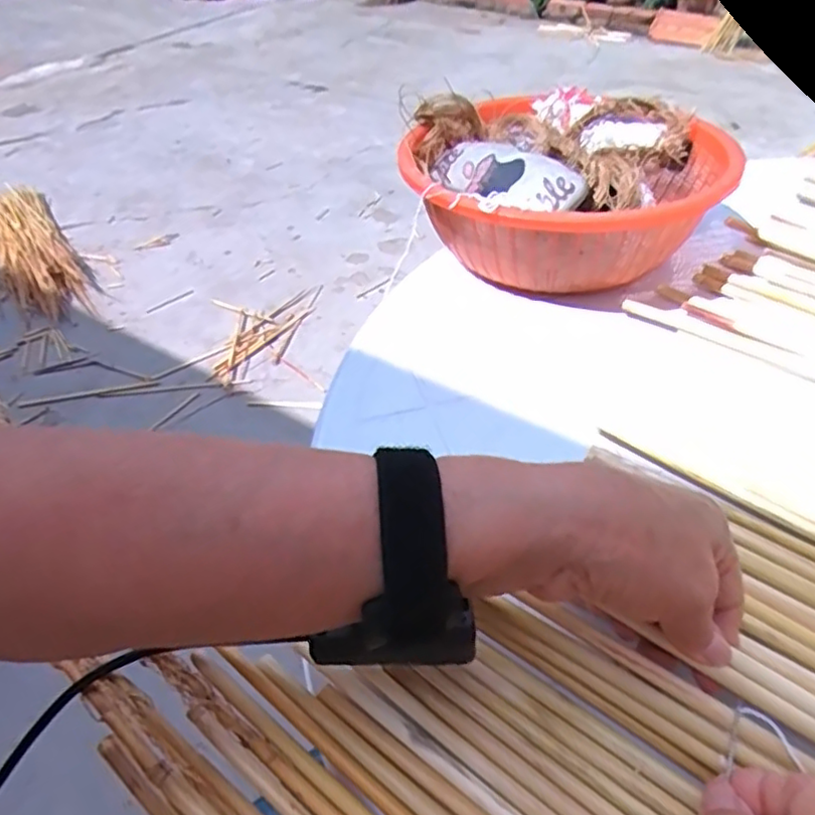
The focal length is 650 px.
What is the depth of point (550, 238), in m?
0.493
